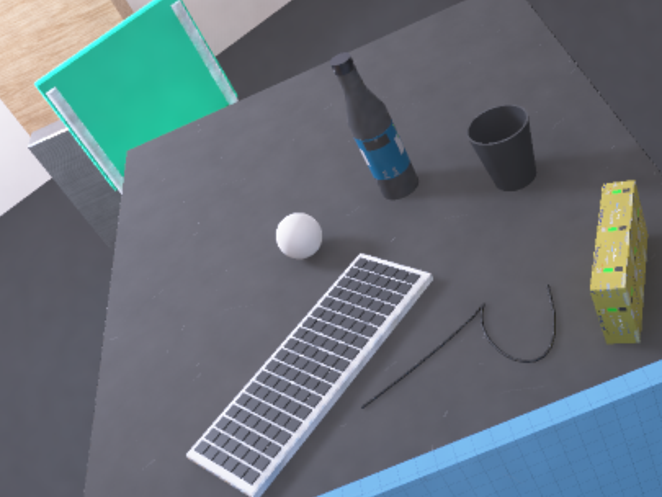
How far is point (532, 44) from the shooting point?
4.711ft

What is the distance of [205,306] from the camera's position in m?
1.283

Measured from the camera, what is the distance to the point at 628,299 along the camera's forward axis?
866 mm

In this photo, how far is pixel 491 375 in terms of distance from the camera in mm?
964

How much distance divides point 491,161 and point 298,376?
1.264ft

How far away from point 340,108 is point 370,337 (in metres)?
0.597

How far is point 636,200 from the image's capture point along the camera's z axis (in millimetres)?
963

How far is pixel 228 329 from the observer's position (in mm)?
1222

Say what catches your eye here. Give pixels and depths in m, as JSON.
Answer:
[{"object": "box", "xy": [620, 264], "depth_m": 0.881}, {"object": "keyboard", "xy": [308, 375], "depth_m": 1.064}, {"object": "cup", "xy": [509, 154], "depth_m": 1.129}]

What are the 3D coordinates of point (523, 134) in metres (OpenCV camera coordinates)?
(0.255, -0.151, 1.121)

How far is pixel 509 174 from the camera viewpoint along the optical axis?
3.790ft

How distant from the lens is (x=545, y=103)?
129.9 centimetres

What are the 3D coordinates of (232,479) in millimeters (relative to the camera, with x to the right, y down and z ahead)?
(-113, 267, 997)

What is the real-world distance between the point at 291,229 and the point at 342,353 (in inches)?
9.18

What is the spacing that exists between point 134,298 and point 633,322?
31.26 inches
